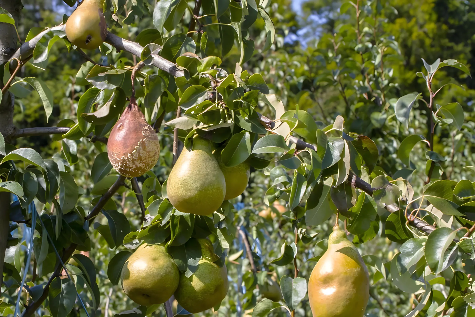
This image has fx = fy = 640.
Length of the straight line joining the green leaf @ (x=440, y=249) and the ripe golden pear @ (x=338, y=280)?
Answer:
13 cm
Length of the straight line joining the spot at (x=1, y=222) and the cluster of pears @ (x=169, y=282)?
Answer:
26 cm
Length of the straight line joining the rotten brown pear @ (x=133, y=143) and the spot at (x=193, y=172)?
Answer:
8 cm
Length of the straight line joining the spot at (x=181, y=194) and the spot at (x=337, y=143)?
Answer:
20 cm
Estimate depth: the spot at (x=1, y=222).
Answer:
90 cm
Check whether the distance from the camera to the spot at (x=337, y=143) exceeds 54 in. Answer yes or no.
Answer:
No
